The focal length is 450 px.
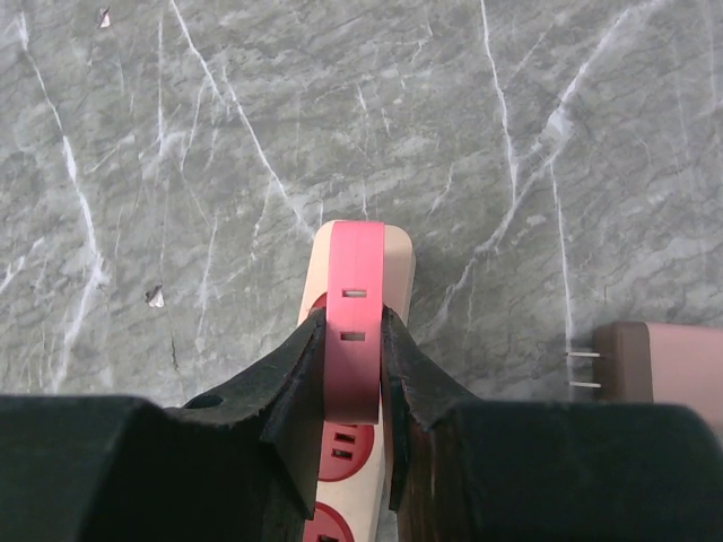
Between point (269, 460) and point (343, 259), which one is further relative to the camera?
point (343, 259)

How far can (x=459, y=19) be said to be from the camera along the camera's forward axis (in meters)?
0.254

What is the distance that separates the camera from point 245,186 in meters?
0.247

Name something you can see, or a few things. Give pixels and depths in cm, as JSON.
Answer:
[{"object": "red plug", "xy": [354, 350], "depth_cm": 12.8}, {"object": "pinkish adapter", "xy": [658, 364], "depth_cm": 17.4}]

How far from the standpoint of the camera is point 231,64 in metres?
0.268

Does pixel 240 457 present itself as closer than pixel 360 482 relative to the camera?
Yes

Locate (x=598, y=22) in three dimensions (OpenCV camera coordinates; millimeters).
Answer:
(126, -136, 243)

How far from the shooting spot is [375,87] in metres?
0.251

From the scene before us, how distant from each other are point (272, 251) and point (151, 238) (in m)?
0.072

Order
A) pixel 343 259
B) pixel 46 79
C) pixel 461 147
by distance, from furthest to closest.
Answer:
pixel 46 79
pixel 461 147
pixel 343 259

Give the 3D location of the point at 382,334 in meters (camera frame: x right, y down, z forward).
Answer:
(0.004, 0.020, 0.132)

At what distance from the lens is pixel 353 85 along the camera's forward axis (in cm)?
25.3

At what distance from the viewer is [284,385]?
8.8 cm

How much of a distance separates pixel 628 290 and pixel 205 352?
0.210 meters

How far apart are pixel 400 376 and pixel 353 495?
0.357 feet

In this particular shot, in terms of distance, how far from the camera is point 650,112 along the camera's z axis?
0.744ft

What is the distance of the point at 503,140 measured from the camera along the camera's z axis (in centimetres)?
23.3

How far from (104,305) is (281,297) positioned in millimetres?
101
